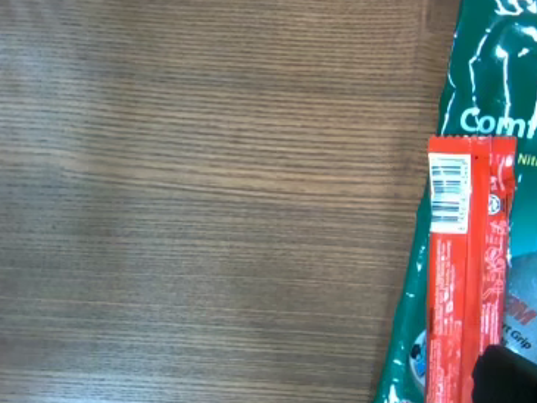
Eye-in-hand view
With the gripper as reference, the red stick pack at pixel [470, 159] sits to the right.
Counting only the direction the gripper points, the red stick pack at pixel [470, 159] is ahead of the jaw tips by 10.9 cm.
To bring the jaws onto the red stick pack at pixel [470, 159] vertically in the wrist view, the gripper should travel 0.5 cm up.
